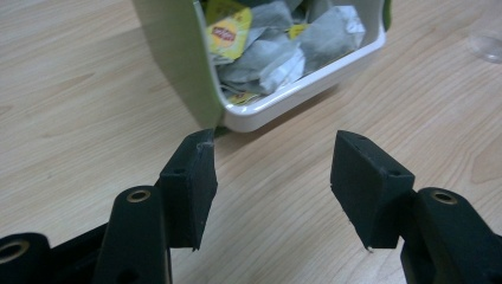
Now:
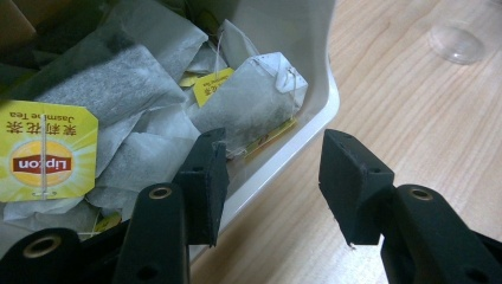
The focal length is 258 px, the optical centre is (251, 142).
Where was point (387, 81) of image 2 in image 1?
[428, 66]
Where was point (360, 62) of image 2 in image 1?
[407, 51]
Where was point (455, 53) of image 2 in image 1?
[488, 54]
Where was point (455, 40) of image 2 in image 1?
[490, 46]
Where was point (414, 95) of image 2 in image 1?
[449, 78]
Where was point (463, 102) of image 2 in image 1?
[490, 87]
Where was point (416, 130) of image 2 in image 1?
[447, 100]
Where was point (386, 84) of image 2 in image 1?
[427, 68]
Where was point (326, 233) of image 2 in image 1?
hidden
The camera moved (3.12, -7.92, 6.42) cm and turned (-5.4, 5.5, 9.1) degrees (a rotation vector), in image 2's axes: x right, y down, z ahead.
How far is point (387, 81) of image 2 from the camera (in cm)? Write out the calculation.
Match in image 1: (428, 66)
Lens distortion: small
Corrected for the turn = (428, 66) rotated by (5.4, -5.5, -9.1) degrees = (384, 19)
Shift in y = 19 − 81 = -62 px
Pixels from centre = 19 − 142 = -123 px
Depth = (focal length × move down − pixels from centre × move ahead) / shift = (258 × (-7.92) − (-123) × 6.42) / (-62) = (-2043.36 − (-789.66)) / (-62) = -1253.7 / (-62) = 20.2 cm
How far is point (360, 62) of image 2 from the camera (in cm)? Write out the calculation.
Match in image 1: (407, 51)
Lens distortion: small
Corrected for the turn = (407, 51) rotated by (5.4, -5.5, -9.1) degrees = (363, 6)
Shift in y = 6 − 62 = -56 px
Pixels from centre = 6 − 142 = -136 px
Depth = (focal length × move down − pixels from centre × move ahead) / shift = (258 × (-7.92) − (-136) × 6.42) / (-56) = (-2043.36 − (-873.12)) / (-56) = -1170.24 / (-56) = 20.9 cm
